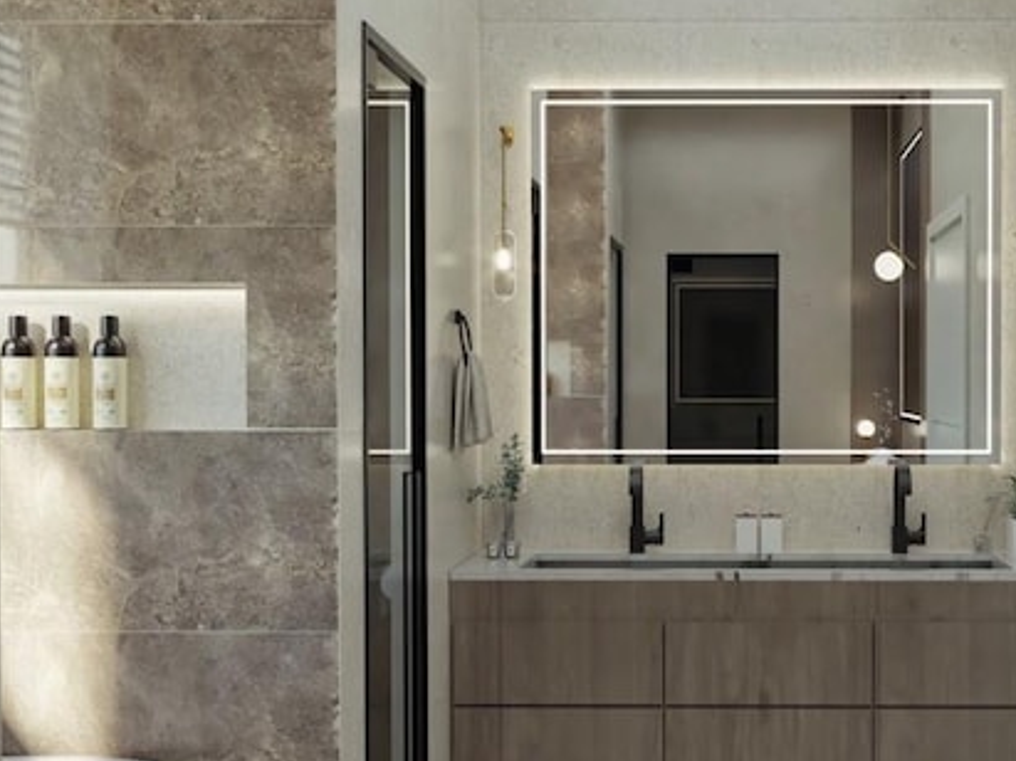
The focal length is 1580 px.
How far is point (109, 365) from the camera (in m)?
3.100
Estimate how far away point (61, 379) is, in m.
3.096
